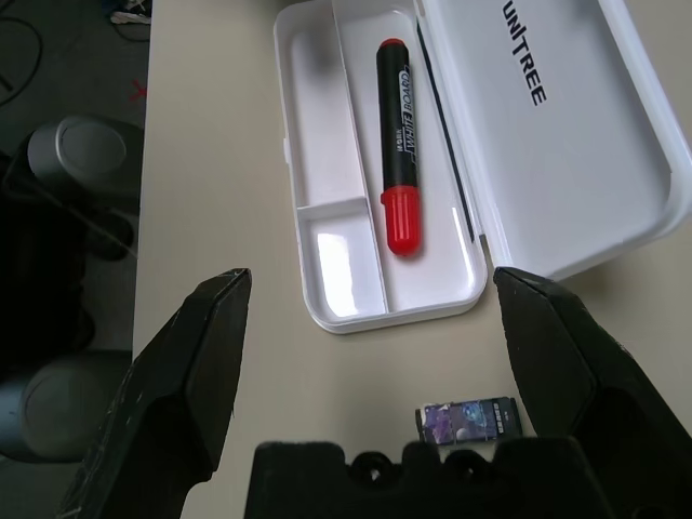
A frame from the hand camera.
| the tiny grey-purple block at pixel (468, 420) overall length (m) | 0.04 |
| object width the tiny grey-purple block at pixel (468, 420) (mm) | 16 |
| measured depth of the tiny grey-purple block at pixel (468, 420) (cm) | 18 |
